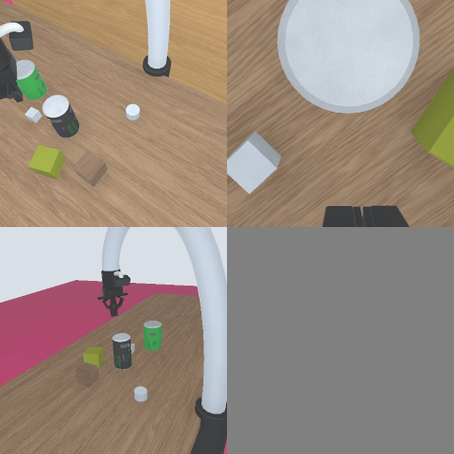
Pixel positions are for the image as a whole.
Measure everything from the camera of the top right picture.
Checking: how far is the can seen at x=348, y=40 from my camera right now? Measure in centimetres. I'd say 17.8 cm.
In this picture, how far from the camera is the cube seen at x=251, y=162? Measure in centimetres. Around 28.3 cm.
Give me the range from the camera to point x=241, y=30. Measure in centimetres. Approximately 29.4 cm.
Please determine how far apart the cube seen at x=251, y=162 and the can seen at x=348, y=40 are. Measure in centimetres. Roughly 14.3 cm.
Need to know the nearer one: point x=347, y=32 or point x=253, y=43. Point x=347, y=32 is nearer.
